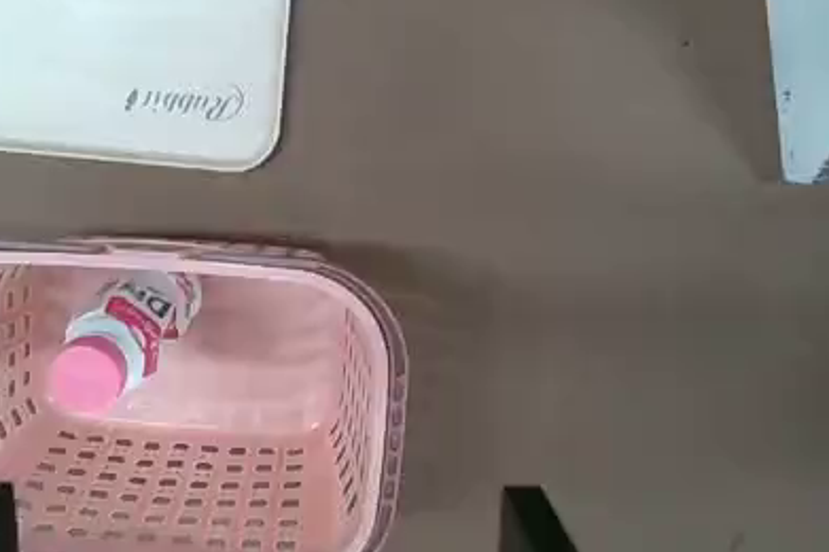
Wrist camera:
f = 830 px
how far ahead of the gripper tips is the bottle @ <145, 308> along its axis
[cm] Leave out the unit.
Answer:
34.1
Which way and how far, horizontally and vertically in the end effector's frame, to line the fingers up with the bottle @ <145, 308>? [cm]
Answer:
left: 9.6 and down: 4.1
